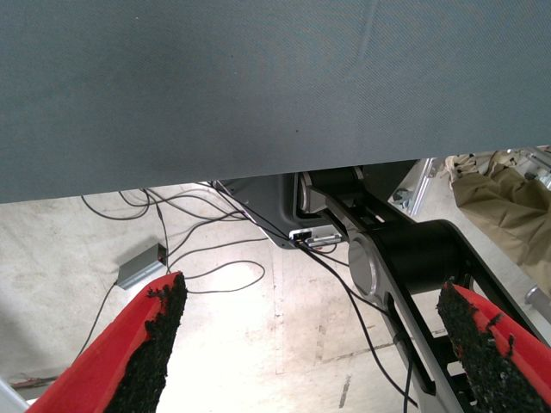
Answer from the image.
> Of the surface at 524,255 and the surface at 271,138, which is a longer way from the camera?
The surface at 524,255.
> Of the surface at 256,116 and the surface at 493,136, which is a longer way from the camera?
The surface at 493,136.
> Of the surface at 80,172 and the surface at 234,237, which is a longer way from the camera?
The surface at 234,237.
